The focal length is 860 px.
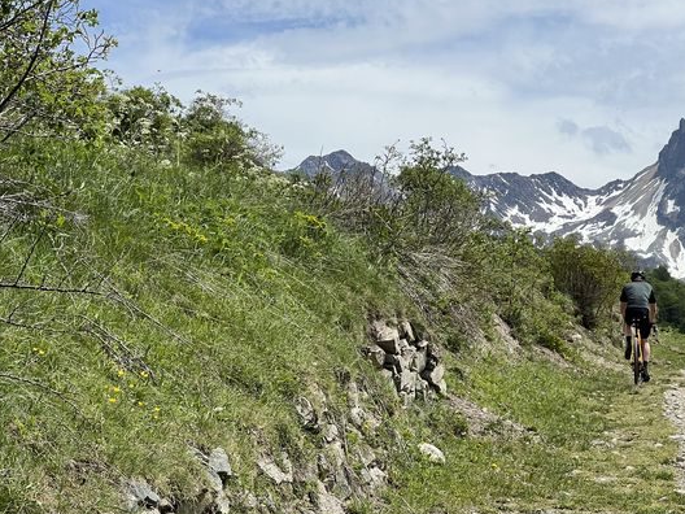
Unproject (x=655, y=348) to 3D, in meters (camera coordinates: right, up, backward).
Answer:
(12.93, -3.78, -34.98)

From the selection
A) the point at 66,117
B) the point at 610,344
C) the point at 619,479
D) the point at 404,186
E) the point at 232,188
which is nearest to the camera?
the point at 66,117

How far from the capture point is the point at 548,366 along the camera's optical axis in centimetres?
2211

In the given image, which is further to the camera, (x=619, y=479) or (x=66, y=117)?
(x=619, y=479)

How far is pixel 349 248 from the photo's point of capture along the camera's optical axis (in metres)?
15.7

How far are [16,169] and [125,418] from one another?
4.46 meters

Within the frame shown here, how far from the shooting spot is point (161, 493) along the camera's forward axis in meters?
6.49

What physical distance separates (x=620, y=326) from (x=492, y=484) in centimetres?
2785

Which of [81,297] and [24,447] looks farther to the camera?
[81,297]

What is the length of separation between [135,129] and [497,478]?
8546 mm

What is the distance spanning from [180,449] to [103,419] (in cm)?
71

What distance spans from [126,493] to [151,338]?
283 cm

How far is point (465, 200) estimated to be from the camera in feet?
75.4

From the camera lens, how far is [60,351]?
730 centimetres

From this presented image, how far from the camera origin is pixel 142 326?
8880 mm

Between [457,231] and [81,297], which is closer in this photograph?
[81,297]

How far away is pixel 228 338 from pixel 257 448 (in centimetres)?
182

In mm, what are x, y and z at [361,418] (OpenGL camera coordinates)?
(252, -2152, -11409)

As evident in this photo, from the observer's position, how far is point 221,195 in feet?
46.9

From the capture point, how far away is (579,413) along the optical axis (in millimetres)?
17278

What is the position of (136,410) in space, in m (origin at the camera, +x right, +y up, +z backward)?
(-1.71, -1.28, -7.18)

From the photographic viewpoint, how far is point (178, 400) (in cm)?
796

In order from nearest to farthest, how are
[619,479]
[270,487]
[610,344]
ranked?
1. [270,487]
2. [619,479]
3. [610,344]
